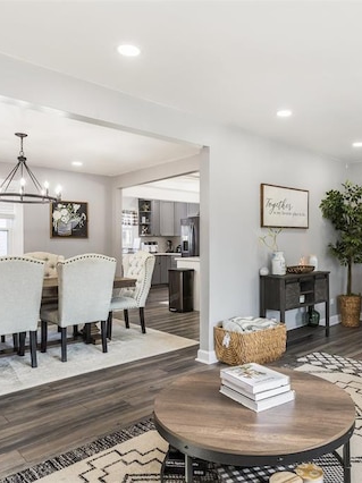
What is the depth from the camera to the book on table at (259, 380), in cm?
190.9
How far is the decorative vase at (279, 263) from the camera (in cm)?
445.3
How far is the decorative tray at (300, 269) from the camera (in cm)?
464.8
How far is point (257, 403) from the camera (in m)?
1.85
